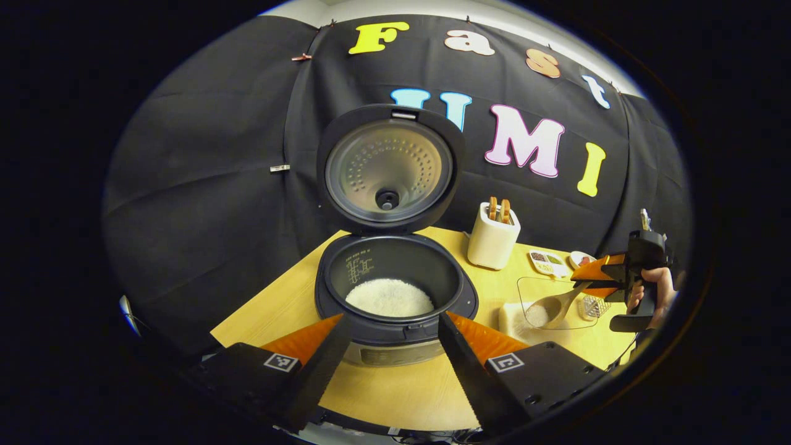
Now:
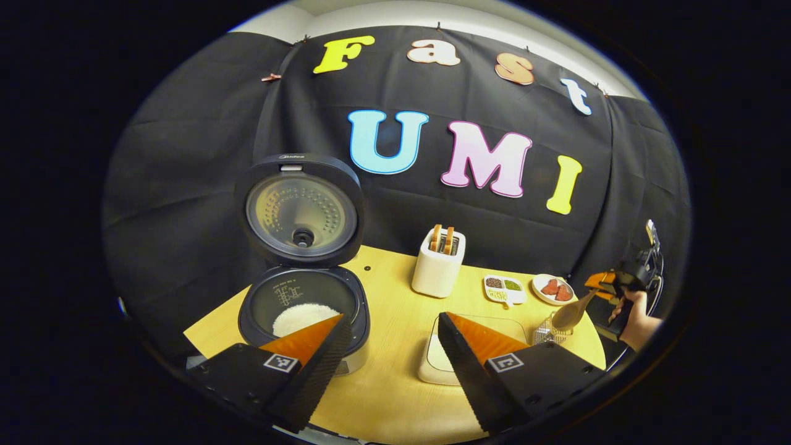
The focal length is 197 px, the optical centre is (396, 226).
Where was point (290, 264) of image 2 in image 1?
[364, 232]
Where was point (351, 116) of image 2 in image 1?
[394, 94]
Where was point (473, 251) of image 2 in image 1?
hidden
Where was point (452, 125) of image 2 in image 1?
[494, 107]
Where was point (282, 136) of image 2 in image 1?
[317, 111]
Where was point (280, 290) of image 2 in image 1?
[352, 264]
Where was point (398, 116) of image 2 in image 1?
[442, 96]
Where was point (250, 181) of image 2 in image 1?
[342, 129]
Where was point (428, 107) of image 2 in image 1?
[470, 90]
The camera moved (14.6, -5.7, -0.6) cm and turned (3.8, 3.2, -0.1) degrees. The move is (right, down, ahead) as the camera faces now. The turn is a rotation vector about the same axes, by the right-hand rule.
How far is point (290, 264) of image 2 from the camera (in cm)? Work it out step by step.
Match in image 1: (364, 232)
Lens distortion: too large to triangulate
Estimated depth ≈ 37.3 cm
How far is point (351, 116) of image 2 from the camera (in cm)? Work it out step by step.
Match in image 1: (394, 94)
Lens distortion: too large to triangulate
Estimated depth ≈ 72.2 cm
